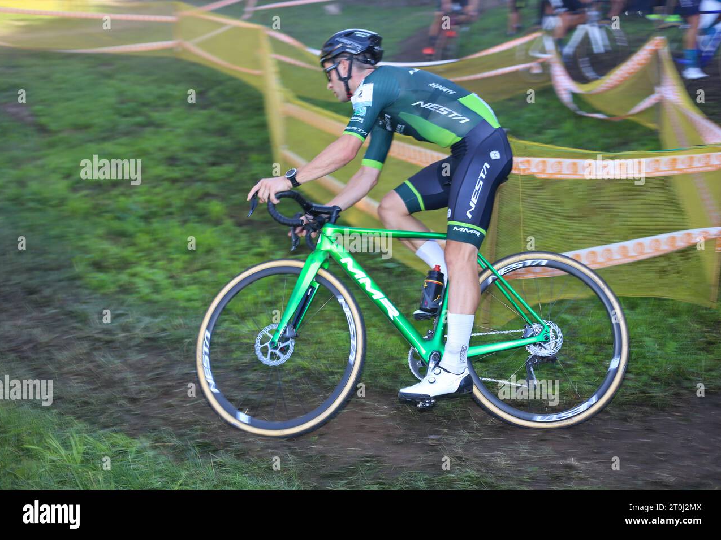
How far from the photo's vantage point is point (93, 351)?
497cm

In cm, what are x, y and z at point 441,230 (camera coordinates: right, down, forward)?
(63, -31, 538)

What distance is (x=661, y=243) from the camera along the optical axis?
493cm

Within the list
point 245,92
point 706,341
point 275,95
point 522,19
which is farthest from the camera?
point 522,19

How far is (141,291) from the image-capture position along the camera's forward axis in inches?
221

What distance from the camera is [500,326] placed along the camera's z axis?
4.69m

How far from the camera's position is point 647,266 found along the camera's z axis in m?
4.99

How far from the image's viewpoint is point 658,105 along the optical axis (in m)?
5.96

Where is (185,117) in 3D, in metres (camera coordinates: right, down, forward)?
(-1.98, -1.73, 7.84)

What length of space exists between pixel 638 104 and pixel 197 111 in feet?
15.5

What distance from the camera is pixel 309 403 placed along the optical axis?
178 inches

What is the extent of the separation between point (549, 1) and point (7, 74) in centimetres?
694

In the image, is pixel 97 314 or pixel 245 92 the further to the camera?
pixel 245 92

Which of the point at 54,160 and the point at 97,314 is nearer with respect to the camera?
the point at 97,314

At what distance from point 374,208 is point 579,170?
1625 mm

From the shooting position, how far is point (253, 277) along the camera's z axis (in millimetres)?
4017

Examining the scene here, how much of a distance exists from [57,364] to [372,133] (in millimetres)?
2699

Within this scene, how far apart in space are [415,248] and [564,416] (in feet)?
4.52

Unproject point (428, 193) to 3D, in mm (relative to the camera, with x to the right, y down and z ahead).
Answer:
(418, -472, 4261)

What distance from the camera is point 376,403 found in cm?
460

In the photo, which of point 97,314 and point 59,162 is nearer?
point 97,314

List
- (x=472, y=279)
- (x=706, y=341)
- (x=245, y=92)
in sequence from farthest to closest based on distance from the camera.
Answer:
(x=245, y=92)
(x=706, y=341)
(x=472, y=279)

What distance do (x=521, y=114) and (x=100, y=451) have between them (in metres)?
5.65
